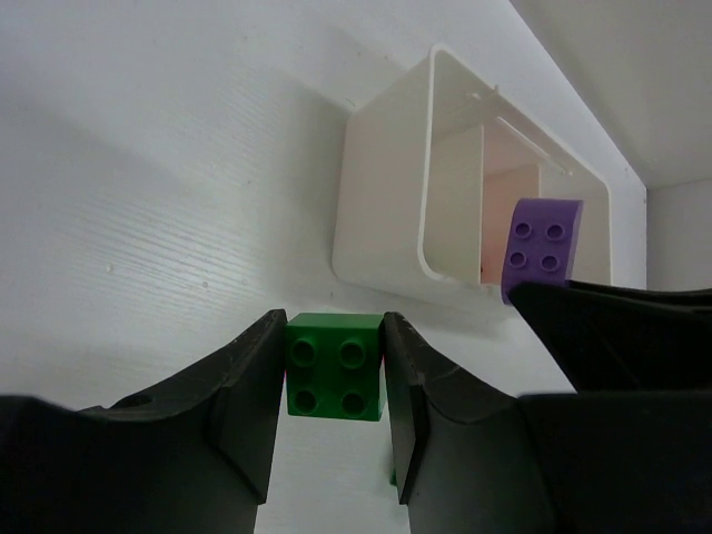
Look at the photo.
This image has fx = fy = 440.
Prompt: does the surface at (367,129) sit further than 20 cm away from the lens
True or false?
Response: true

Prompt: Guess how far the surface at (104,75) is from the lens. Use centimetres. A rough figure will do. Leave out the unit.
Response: 22

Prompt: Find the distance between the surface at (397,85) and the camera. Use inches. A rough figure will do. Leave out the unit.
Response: 11

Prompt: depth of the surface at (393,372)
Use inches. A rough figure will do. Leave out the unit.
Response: 5

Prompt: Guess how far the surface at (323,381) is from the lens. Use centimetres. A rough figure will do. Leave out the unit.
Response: 14

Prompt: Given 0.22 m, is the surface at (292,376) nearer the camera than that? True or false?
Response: true

